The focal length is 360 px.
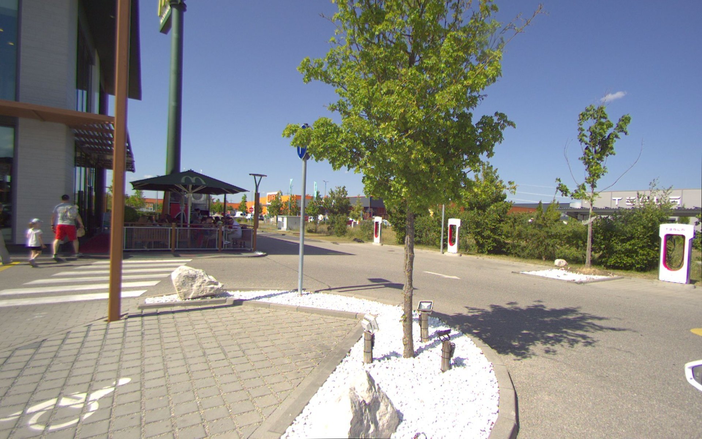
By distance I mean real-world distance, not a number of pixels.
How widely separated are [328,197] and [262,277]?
120 feet

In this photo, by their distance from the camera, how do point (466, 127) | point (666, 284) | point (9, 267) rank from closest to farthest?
point (466, 127) < point (9, 267) < point (666, 284)

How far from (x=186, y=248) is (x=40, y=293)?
7049 mm

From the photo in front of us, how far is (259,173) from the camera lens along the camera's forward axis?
14.5 m

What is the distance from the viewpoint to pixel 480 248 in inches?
797

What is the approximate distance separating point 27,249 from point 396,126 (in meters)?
10.4

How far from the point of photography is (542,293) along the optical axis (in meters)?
7.95

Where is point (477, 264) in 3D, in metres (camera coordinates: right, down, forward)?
(4.80, 1.58, 13.93)

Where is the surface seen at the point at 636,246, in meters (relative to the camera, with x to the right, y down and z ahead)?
(10.59, 0.89, 13.49)

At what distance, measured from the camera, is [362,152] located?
3.67 metres

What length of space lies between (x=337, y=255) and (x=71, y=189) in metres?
10.4

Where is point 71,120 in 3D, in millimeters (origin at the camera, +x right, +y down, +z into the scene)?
(-8620, -3000, 11006)

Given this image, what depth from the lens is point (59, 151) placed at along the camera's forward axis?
1117 centimetres

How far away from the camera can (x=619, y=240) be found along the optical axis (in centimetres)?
1391

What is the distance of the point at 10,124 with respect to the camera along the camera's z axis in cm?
1061

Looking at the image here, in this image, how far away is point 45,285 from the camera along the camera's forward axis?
22.2 ft

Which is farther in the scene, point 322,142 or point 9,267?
point 9,267

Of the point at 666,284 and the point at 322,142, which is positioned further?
the point at 666,284

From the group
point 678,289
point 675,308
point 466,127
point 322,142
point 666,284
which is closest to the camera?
point 322,142

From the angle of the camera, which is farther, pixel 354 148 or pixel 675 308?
pixel 675 308

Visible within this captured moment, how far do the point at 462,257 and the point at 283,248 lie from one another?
8146 millimetres

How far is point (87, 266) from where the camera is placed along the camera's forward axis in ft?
29.5

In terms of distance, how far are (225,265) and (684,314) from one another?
10.3 m
